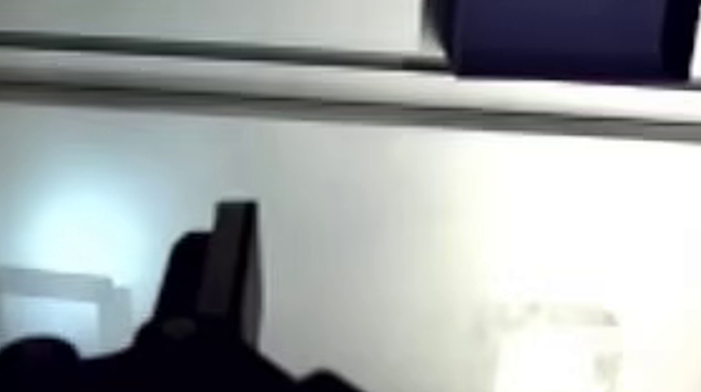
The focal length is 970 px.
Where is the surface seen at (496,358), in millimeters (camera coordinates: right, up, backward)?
(88, -99, -577)

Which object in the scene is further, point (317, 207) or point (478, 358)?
point (478, 358)

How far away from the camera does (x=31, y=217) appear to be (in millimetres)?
514

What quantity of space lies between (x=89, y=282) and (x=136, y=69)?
0.13m

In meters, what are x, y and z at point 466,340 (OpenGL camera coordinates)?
(0.069, -0.087, -0.570)

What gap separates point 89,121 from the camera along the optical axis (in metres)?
0.49

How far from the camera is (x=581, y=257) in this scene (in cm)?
54.6

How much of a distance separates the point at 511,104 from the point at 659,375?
0.711ft

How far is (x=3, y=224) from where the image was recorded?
51.6cm

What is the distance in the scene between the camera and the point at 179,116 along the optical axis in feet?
1.61

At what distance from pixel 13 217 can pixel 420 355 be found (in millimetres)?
250

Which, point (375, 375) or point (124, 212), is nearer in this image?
point (124, 212)

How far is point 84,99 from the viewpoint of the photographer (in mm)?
489

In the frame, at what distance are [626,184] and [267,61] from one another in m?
0.21

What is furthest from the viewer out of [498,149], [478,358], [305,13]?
[478,358]

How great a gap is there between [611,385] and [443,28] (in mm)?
263

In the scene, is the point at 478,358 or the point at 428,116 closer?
the point at 428,116

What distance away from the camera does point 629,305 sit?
56.4 centimetres

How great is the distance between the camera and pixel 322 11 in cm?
47.9

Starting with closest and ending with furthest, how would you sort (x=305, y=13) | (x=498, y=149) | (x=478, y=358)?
(x=305, y=13), (x=498, y=149), (x=478, y=358)

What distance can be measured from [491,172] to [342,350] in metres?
0.14

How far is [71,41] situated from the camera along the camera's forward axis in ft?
1.59

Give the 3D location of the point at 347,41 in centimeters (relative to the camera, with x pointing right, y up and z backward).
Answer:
(-0.1, 7.8, -48.6)
